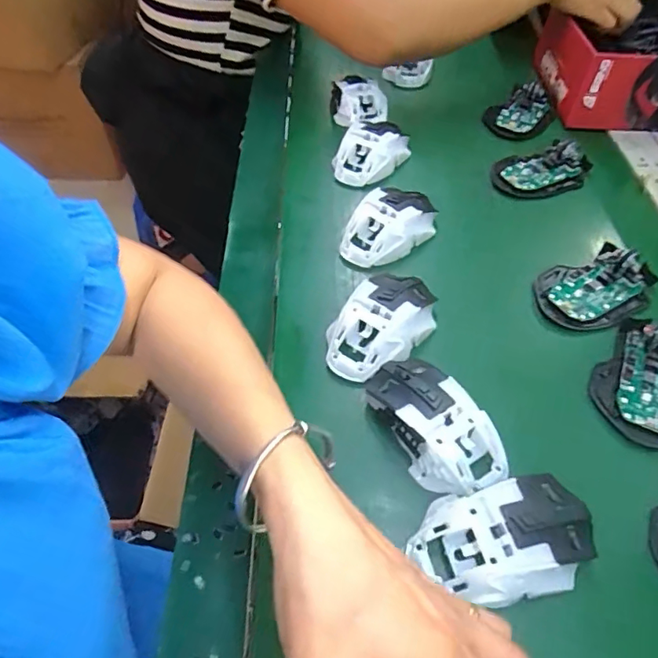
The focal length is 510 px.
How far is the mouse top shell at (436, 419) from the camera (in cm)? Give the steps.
Edges: (394, 361), (474, 492)
Physical size ≈ 11.0 cm
Size in the image = sqrt((474 - 394)^2 + (492 - 361)^2) = 153 px
Distance = focal length * physical size / size in the image = 510 * 11.0 / 153 = 36.7 cm
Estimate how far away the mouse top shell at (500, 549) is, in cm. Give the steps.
Edges: (406, 555), (589, 510)
Physical size ≈ 11.5 cm
Size in the image = sqrt((589 - 406)^2 + (555 - 510)^2) = 188 px
Distance = focal length * physical size / size in the image = 510 * 11.5 / 188 = 31.2 cm
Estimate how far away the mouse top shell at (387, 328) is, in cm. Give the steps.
Edges: (422, 280), (331, 372)
Physical size ≈ 10.8 cm
Size in the image = sqrt((422 - 331)^2 + (372 - 280)^2) = 129 px
Distance = focal length * physical size / size in the image = 510 * 10.8 / 129 = 42.7 cm
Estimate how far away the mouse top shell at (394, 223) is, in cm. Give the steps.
Edges: (343, 232), (436, 232)
Physical size ≈ 9.3 cm
Size in the image = 436 - 343 = 93 px
Distance = focal length * physical size / size in the image = 510 * 9.3 / 93 = 51.0 cm
